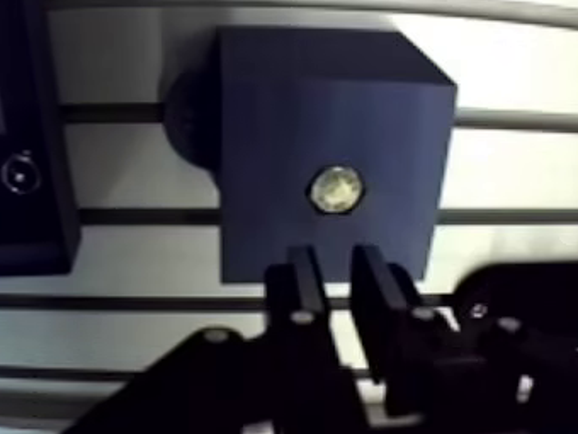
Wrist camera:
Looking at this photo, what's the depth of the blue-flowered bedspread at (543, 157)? I'd need a view that shows the blue-flowered bedspread, and this one doesn't.
